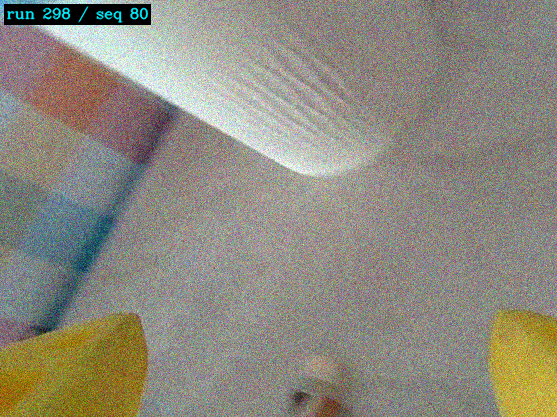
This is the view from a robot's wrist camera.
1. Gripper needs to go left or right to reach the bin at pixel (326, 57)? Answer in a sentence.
In this image, the bin at pixel (326, 57) sits on the gripper's right.
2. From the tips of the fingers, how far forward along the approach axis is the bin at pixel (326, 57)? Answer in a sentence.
Looking down the gripper's axis, the fingertips are behind the bin at pixel (326, 57) by 28.7 cm.
